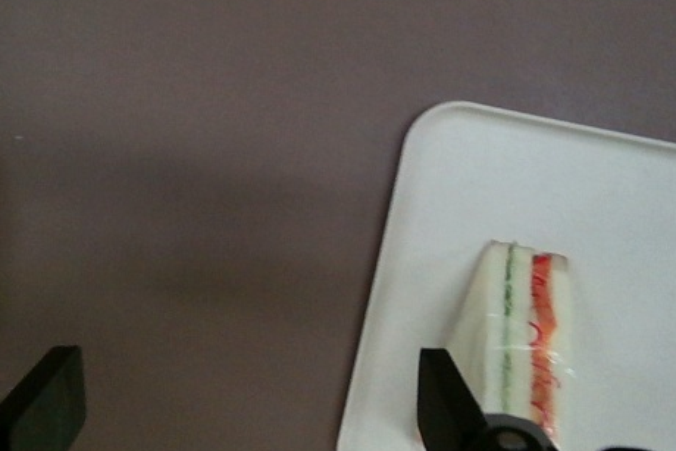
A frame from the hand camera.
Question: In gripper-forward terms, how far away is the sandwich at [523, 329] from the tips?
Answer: Approximately 15.3cm.

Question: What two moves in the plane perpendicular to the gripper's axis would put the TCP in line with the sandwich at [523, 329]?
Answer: Move 14.2cm to the right and 6.3cm down.

